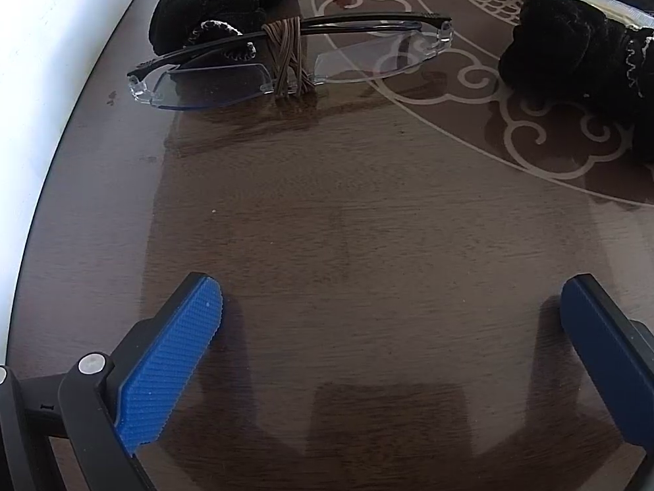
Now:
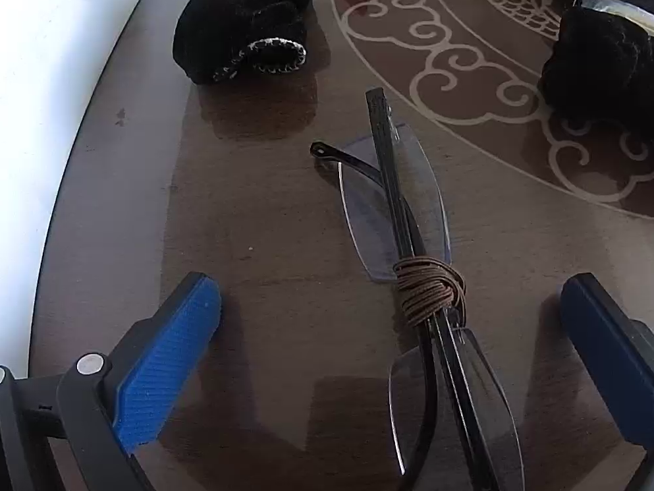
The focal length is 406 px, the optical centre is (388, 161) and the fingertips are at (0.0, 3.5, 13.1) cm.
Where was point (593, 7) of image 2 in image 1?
out of view
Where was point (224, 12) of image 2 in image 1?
out of view
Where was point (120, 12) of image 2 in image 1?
[118, 3]
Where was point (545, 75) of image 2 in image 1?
[502, 57]
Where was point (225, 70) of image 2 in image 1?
[185, 50]
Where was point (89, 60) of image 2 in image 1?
[87, 45]
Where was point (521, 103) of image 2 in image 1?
[481, 86]
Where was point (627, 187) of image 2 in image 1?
[584, 166]
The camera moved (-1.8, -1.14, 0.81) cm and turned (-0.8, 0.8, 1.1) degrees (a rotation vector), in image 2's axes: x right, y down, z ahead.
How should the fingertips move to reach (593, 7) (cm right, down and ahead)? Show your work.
Same point in image 1: out of view, so can't triangulate
Depth ≈ 17.7 cm
Right of the camera ≈ 10.4 cm
Down from the camera ≈ -7.8 cm
From the fingertips = (right, down, depth) − fingertips = (10.4, -7.8, 17.7) − (0.0, 3.5, 13.1) = (10.4, -11.3, 4.6) cm
Would the fingertips close on that exact spot? no
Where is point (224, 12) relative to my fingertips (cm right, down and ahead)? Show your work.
Same point in image 1: out of view, so can't triangulate
Depth ≈ 14.0 cm
Right of the camera ≈ -6.3 cm
Down from the camera ≈ -5.7 cm
From the fingertips = (right, down, depth) − fingertips = (-6.3, -5.7, 14.0) − (0.0, 3.5, 13.1) = (-6.3, -9.2, 0.9) cm
Would the fingertips close on that exact spot? no
